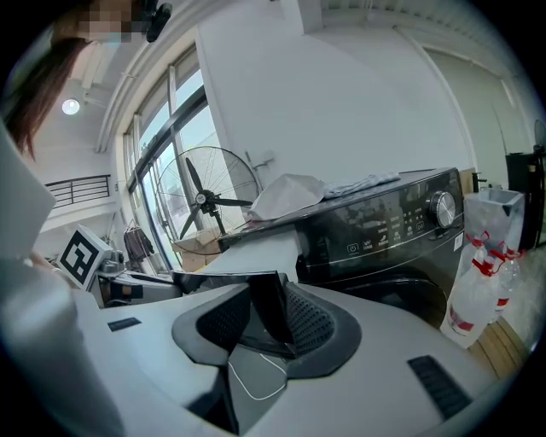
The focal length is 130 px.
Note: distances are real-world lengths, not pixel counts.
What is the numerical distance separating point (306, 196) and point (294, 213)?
6.6 cm

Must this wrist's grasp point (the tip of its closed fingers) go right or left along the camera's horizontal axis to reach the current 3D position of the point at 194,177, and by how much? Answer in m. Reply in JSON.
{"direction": "left", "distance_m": 0.517}

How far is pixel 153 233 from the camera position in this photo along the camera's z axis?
6.954ft

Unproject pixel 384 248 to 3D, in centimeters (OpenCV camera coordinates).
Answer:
(19.0, 4.9, 17.4)

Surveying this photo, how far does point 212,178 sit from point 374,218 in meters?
1.073

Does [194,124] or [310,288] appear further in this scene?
[194,124]

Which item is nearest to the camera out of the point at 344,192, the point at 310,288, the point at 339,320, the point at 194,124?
the point at 339,320

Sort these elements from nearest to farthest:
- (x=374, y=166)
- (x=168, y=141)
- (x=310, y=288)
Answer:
(x=310, y=288) → (x=374, y=166) → (x=168, y=141)

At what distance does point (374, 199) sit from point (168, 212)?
254.8 centimetres

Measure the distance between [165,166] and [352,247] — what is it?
257.7 cm

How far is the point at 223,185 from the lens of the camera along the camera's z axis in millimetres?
988

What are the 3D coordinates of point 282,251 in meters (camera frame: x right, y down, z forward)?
(0.018, 0.051, 0.205)

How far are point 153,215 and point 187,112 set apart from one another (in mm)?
1991

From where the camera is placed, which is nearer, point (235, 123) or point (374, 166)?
point (374, 166)

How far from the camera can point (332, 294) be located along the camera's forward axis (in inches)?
3.12

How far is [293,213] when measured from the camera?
25.9 centimetres

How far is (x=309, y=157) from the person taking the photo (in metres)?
0.837

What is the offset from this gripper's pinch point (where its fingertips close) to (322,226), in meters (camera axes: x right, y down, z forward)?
(0.090, -0.041, 0.099)

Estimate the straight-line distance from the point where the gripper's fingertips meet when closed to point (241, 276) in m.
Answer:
0.020

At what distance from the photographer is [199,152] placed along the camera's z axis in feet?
2.664

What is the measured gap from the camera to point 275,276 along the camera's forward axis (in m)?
0.099

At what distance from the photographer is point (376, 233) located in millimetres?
175

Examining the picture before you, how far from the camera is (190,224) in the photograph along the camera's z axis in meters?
0.817

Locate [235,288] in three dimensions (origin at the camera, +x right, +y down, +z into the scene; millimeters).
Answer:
(-29, 55, 94)

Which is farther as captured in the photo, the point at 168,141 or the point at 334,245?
the point at 168,141

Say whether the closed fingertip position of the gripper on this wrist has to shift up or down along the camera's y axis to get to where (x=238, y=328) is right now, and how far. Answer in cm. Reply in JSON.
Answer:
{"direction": "down", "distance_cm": 3.0}

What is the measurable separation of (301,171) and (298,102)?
527 millimetres
